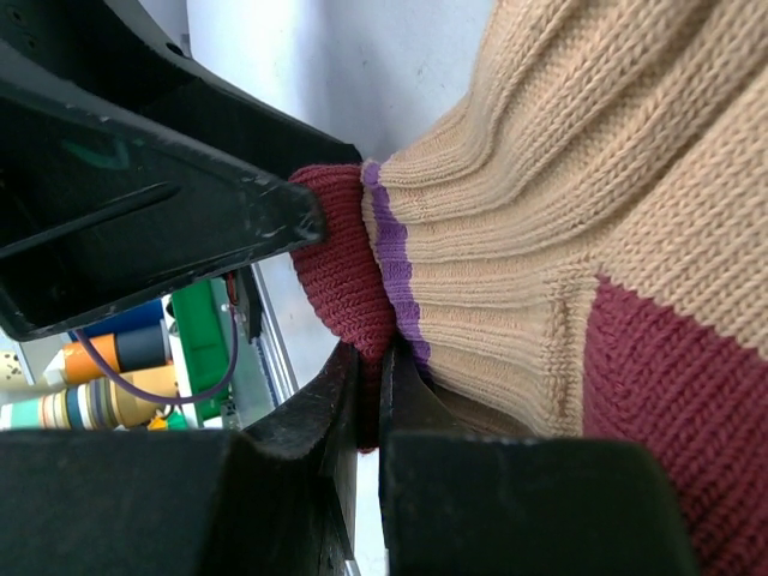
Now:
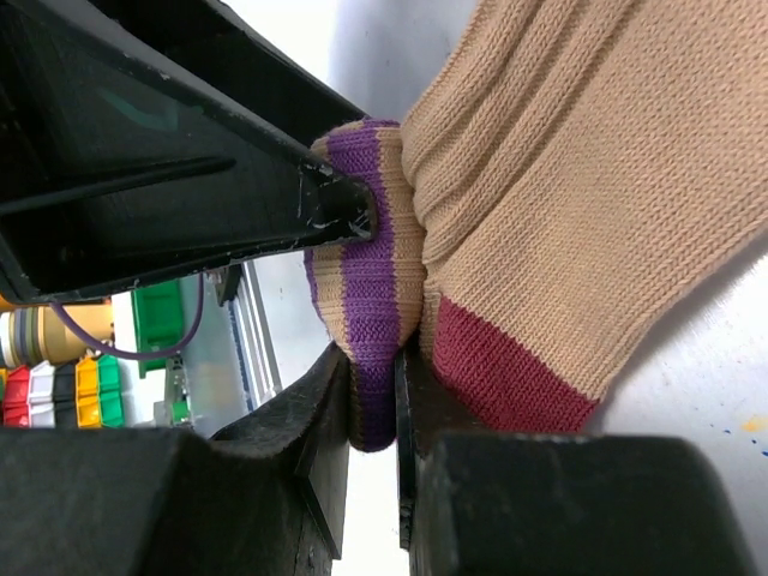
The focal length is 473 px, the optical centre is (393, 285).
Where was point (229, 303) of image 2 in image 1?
[256, 339]
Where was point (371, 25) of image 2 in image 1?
[315, 47]
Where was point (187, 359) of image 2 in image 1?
[239, 404]
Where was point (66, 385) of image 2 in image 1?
hidden
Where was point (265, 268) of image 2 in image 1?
[279, 298]
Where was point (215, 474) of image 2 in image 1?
on the gripper
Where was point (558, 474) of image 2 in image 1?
on the gripper
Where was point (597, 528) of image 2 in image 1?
on the gripper
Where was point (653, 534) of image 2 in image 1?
on the gripper
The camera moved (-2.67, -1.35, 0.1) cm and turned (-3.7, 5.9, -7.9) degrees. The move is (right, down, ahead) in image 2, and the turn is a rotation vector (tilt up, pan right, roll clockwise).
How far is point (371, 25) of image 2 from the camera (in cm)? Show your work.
In image 1: (315, 47)
Lens distortion: small
Corrected for the turn = (315, 47) rotated by (3.7, -5.9, 7.9) degrees = (298, -10)
Shift in x = 298 - 371 = -73 px
Pixels from centre = 298 - 393 = -95 px
Depth = (focal length * move right - pixels from centre * move ahead) / shift = (473 * (-2.67) - (-95) * 0.1) / (-73) = (-1262.91 - (-9.5)) / (-73) = -1253.41 / (-73) = 17.2 cm
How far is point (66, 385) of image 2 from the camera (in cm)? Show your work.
In image 1: hidden, so can't triangulate
Depth ~ 241.8 cm
